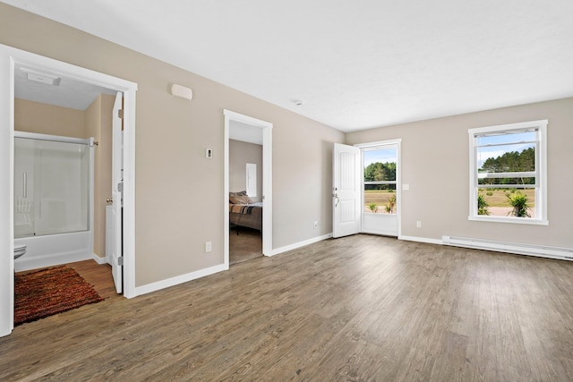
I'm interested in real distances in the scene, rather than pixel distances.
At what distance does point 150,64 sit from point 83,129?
2.69m

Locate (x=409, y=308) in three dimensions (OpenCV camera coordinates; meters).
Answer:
(1.16, 1.10, 2.28)

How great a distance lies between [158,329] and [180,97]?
7.94ft

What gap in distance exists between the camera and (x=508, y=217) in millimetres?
4289

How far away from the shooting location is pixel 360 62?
2775 millimetres

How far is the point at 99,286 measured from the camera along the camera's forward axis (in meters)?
2.77

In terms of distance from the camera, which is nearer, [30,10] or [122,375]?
[122,375]

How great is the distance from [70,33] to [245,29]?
1.54m

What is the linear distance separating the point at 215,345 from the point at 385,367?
115 centimetres

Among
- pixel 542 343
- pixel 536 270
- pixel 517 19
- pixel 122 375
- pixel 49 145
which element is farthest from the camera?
pixel 49 145

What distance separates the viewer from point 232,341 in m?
1.78

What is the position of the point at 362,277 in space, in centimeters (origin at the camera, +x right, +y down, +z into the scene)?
(96, 110, 307)

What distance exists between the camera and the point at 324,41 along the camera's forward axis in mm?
2404

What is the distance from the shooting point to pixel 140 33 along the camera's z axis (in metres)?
2.26

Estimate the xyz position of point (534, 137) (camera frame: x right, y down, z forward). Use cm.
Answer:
(425, -92, 415)

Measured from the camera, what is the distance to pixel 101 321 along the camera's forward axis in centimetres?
204

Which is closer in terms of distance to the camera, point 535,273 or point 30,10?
point 30,10

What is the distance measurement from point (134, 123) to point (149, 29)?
0.90 m

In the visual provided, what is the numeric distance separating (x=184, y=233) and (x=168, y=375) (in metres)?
1.66

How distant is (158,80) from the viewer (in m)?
2.72

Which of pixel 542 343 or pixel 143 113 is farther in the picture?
pixel 143 113

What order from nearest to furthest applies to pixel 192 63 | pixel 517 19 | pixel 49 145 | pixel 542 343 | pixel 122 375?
pixel 122 375 < pixel 542 343 < pixel 517 19 < pixel 192 63 < pixel 49 145

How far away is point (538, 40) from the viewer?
2.35 meters
